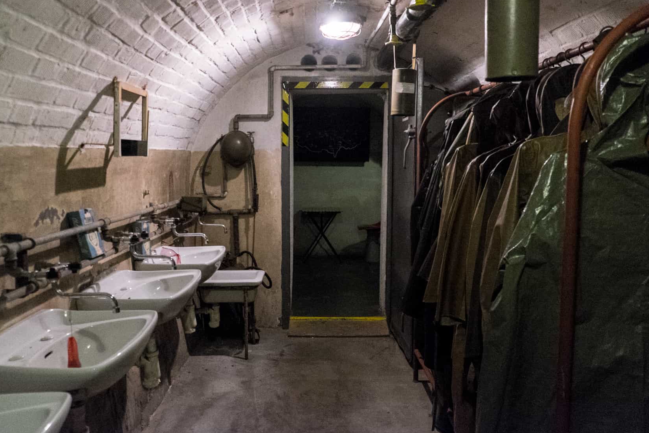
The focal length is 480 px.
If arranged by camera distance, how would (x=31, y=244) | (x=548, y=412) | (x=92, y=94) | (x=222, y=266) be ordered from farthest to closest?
1. (x=222, y=266)
2. (x=92, y=94)
3. (x=31, y=244)
4. (x=548, y=412)

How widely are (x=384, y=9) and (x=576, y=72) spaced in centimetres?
196

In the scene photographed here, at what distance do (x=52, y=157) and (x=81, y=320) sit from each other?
738 mm

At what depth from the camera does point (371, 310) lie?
4.95 m

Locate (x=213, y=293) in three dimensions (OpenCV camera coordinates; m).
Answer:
(-0.89, 0.61, 3.82)

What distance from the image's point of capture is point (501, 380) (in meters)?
1.52

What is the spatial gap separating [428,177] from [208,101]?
210cm

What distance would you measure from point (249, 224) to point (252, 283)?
0.83m

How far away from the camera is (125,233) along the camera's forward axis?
2.77m

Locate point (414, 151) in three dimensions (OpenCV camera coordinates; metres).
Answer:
(0.65, -0.47, 3.49)

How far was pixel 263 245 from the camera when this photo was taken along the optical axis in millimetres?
4498

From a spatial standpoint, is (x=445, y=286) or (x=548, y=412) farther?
(x=445, y=286)

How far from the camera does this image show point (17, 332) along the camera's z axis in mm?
1863

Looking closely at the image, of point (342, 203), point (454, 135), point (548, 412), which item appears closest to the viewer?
point (548, 412)

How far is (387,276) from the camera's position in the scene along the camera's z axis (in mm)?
4533

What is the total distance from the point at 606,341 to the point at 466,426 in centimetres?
92

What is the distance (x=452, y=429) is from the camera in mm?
2616

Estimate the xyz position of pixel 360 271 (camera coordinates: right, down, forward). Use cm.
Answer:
(49, 75, 661)

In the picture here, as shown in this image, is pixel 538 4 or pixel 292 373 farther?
pixel 292 373

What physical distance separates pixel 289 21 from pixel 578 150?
104 inches

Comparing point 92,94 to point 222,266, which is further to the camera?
point 222,266

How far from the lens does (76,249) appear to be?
7.78 feet

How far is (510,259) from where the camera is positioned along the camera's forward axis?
150cm
